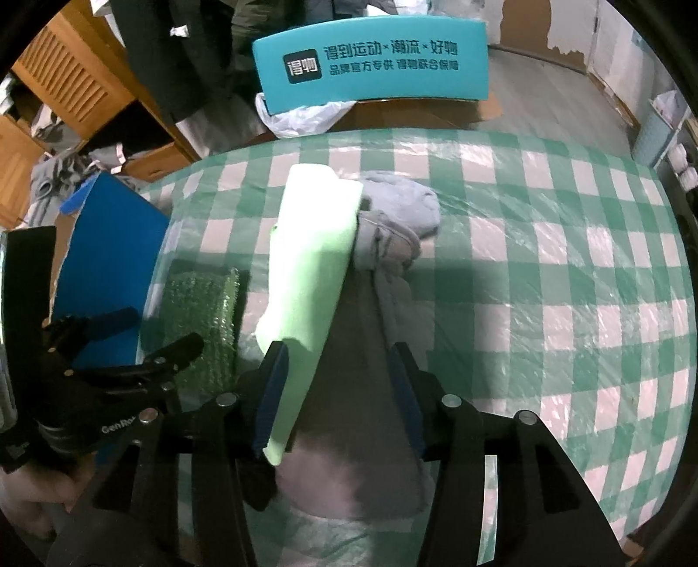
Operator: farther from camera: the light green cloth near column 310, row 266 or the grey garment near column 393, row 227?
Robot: The grey garment is the farther one.
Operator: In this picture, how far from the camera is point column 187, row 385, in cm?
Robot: Depth: 18.6 centimeters.
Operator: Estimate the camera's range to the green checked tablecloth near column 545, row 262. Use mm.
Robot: 167 millimeters.
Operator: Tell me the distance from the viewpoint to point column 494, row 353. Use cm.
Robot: Roughly 16.3 centimeters from the viewpoint.
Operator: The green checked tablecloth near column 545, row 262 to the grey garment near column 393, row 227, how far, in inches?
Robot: About 5.3 inches.
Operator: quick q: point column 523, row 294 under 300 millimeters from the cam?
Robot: yes
